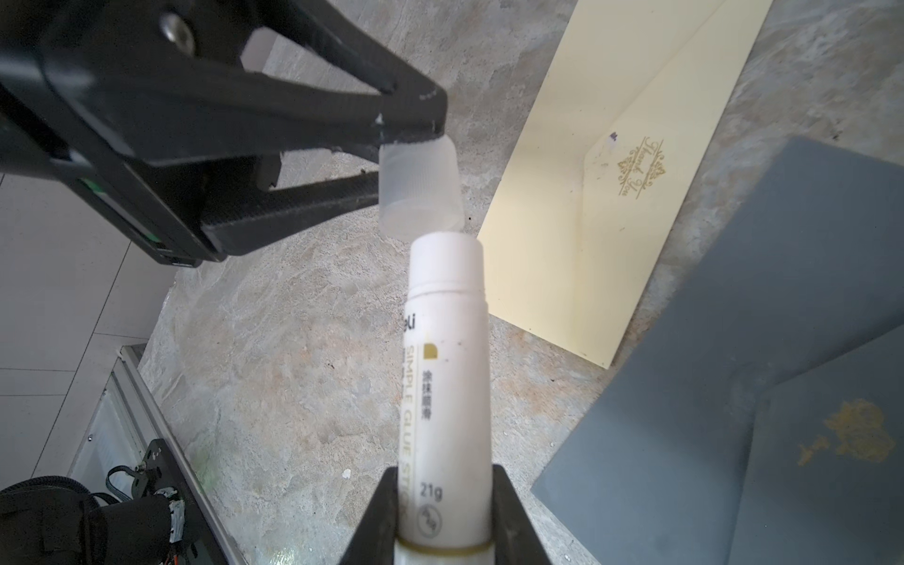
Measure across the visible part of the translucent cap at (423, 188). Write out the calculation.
Actual size: about 2.5 cm
Opposite edges: (379, 195), (459, 184)
Size in the image = sqrt((459 - 379)^2 + (195 - 184)^2) = 81 px
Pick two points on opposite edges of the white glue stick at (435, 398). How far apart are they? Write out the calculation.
Actual size: about 2.2 cm
Opposite edges: (401, 398), (489, 398)
Size in the image = 489 - 401 = 88 px
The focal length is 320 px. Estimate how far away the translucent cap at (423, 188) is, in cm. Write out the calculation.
Distance from the camera = focal length * actual size / size in the image = 320 * 2.5 / 81 = 9.9 cm
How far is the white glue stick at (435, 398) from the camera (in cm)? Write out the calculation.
Distance from the camera = focal length * actual size / size in the image = 320 * 2.2 / 88 = 8.0 cm
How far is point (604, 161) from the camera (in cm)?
19.9
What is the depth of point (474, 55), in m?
0.273
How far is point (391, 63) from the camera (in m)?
0.090
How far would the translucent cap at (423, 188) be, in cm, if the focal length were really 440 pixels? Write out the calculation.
Distance from the camera = focal length * actual size / size in the image = 440 * 2.5 / 81 = 13.6 cm
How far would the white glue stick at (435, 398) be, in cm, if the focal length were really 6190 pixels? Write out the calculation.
Distance from the camera = focal length * actual size / size in the image = 6190 * 2.2 / 88 = 154.8 cm
